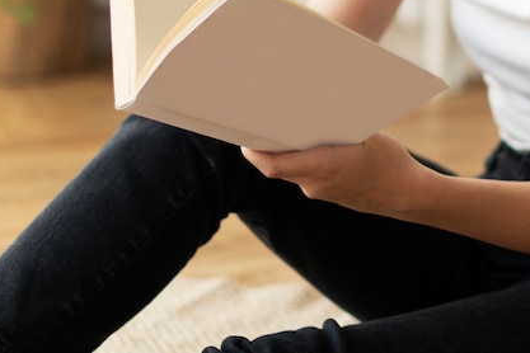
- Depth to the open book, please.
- 118.0 cm
